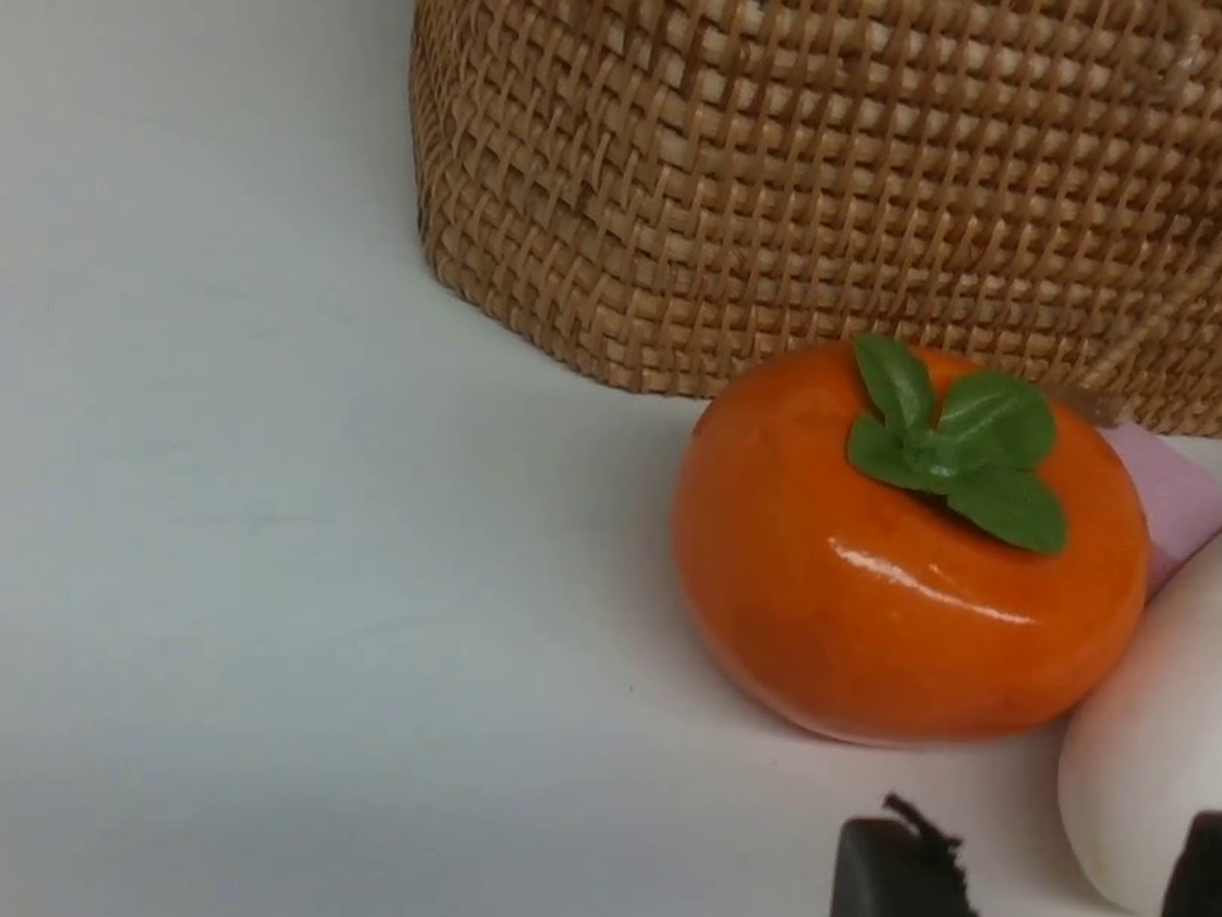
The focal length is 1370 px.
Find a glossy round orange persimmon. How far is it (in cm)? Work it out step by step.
Pixel: (906, 630)
Edge pixels: (676, 493), (1135, 625)
Apparent size = √((1135 - 676)² + (625 - 493)²) = 478 px
Real size ≈ 8.0 cm
Depth = focal length · real size / apparent size = 1370 · 8.0 / 478 = 22.9 cm
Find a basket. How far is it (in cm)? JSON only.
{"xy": [1109, 193], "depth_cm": 30.2}
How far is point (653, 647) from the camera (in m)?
0.272
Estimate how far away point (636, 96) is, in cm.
27.9
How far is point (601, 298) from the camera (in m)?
0.311
